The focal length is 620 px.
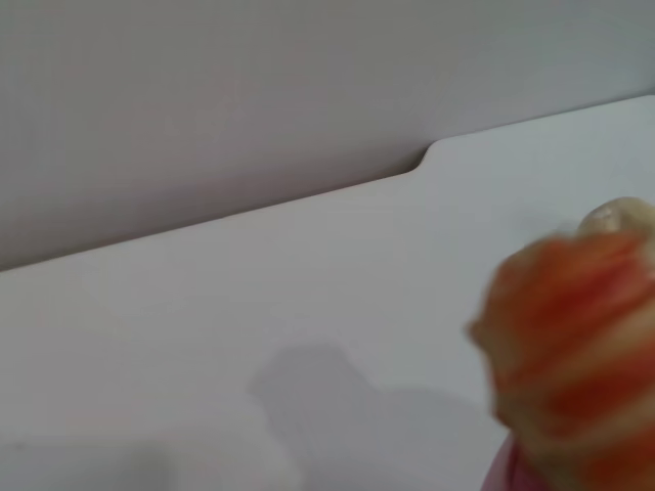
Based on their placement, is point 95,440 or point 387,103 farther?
point 387,103

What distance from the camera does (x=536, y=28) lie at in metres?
0.461

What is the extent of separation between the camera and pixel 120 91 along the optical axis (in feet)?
0.957

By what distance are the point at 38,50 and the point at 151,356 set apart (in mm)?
142

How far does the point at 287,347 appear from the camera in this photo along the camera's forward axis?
0.321 meters

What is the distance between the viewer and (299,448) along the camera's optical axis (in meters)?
0.286

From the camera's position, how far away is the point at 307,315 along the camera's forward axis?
33.9cm

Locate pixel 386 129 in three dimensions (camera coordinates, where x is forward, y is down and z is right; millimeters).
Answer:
(445, -85, 47)

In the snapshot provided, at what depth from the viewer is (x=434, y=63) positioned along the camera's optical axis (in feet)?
1.377

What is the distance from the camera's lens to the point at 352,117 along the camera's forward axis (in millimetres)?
410

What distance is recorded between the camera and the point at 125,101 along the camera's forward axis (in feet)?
0.977

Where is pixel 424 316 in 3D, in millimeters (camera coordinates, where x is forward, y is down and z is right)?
(364, 40, 61)

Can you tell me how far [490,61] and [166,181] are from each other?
0.256m

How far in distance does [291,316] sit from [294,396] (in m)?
0.048

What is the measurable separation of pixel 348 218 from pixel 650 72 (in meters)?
0.443

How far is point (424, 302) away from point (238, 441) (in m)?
0.146

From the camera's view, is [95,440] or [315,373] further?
[315,373]

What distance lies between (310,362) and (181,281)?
0.080m

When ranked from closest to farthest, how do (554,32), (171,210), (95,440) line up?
(95,440) < (171,210) < (554,32)

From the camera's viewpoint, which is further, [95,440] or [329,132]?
[329,132]

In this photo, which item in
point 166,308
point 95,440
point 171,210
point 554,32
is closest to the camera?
point 95,440

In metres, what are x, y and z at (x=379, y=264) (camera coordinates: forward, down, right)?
(0.383, 0.010, 0.036)

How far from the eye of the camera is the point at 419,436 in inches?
12.19
